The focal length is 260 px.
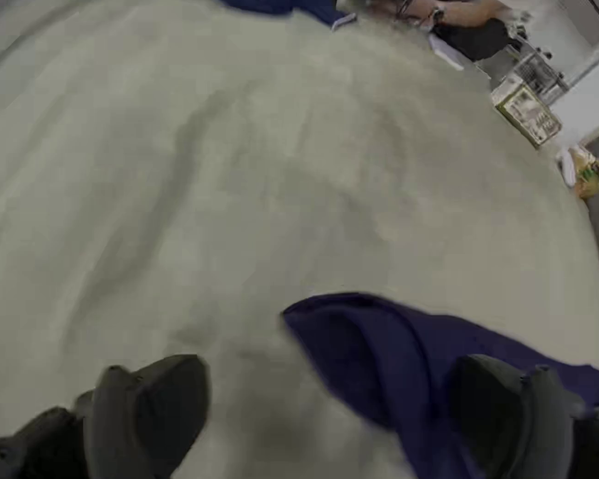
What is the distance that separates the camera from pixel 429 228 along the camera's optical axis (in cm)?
17.5

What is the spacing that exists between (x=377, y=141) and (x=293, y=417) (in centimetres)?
19.6

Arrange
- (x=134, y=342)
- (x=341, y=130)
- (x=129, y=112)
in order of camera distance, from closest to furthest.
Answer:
(x=134, y=342) < (x=129, y=112) < (x=341, y=130)

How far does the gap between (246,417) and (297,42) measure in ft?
1.025

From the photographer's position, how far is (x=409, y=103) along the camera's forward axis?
238 millimetres

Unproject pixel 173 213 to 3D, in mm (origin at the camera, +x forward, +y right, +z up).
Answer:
(127, -66, 14)

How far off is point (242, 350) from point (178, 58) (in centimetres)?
22.3

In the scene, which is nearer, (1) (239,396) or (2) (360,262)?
(1) (239,396)

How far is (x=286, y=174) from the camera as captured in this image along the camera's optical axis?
6.12 inches

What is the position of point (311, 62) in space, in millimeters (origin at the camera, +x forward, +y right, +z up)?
(215, 8, 170)

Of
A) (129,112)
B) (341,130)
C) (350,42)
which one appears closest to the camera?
(129,112)

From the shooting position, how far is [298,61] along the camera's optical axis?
0.209 meters

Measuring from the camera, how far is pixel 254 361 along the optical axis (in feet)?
0.365

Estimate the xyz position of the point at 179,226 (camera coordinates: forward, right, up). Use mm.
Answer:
(125, -61, 6)

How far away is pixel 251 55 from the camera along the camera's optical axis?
195mm

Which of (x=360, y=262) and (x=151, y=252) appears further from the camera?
(x=360, y=262)

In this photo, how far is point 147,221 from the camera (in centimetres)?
12.1

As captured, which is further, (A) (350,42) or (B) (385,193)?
(A) (350,42)

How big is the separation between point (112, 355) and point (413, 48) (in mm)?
519

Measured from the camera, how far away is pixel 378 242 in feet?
0.514

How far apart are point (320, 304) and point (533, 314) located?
0.782ft

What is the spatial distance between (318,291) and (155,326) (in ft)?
0.269

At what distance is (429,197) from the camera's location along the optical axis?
18.8 cm
